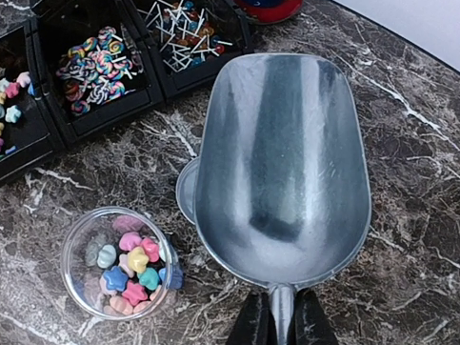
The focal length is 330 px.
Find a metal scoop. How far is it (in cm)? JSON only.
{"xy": [283, 193], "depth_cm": 12.0}
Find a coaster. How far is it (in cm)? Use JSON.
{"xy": [262, 16], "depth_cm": 46.3}
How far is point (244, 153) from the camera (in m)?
0.123
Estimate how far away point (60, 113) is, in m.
0.283
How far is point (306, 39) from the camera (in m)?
0.471
